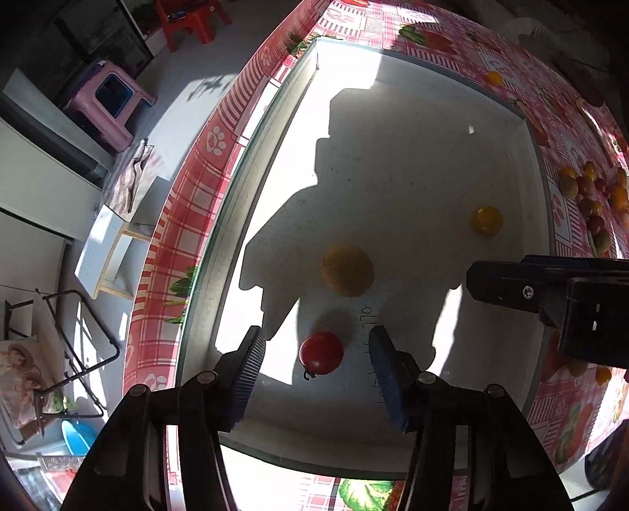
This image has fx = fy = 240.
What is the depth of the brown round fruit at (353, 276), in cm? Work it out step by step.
Physical size ≈ 2.7 cm
Endpoints: (328, 251), (367, 290)
Apparent size = √((367 - 328)² + (290 - 251)²) = 55 px
Distance from the camera = focal length × physical size / apparent size = 240 × 2.7 / 55 = 11.8 cm
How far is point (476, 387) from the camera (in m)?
0.123
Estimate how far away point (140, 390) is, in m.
0.060
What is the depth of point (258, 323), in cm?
13.2
